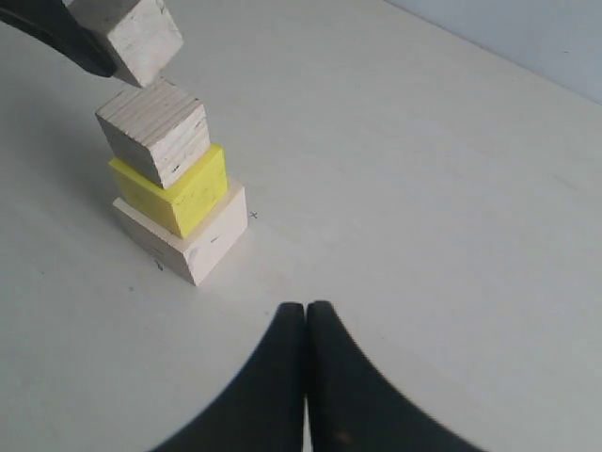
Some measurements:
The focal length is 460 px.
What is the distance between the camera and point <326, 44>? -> 625 mm.
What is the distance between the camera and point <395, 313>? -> 446 mm.
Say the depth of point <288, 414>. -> 69 mm.
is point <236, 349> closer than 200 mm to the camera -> No.
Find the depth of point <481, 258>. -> 480 mm.
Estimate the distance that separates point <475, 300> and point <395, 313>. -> 81 mm.
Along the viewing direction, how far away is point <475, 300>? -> 457 mm.
